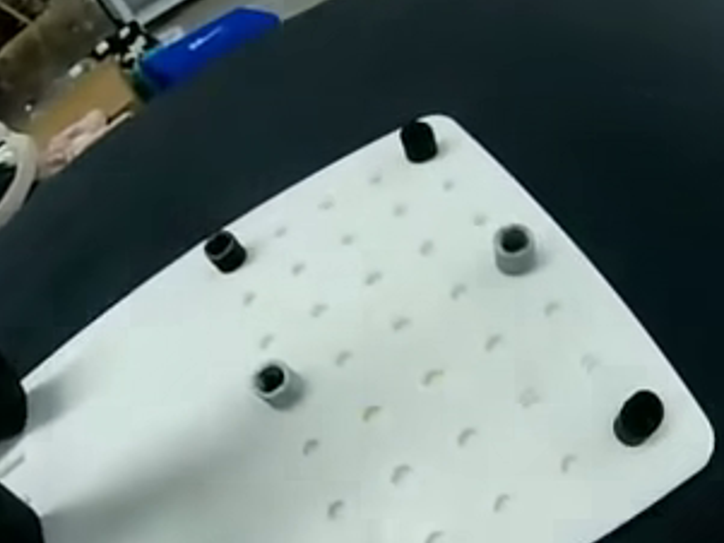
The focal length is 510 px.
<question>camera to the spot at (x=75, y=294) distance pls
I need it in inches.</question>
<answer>8.9 inches</answer>
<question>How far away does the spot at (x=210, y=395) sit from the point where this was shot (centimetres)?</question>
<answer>15.7 centimetres</answer>
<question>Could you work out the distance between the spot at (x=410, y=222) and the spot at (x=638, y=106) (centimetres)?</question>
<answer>11.6 centimetres</answer>
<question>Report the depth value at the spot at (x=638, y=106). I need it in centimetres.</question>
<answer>18.7 centimetres</answer>
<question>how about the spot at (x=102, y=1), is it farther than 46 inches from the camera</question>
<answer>yes</answer>
